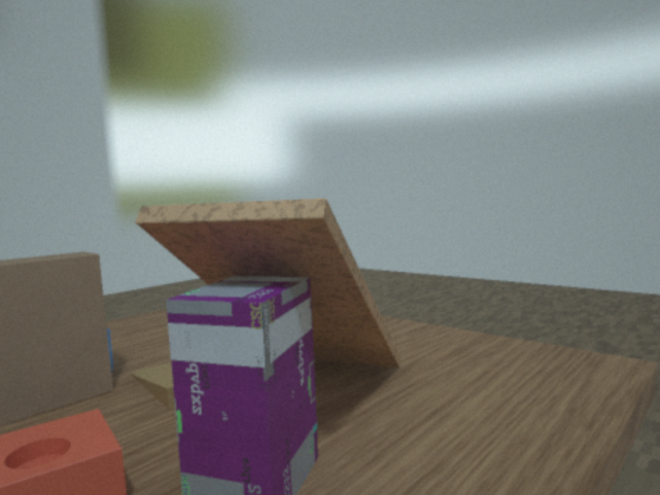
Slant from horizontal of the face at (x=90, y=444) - 0°
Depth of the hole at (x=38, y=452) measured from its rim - 9 millimeters
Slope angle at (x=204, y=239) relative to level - 35°
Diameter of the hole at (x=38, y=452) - 28 millimeters
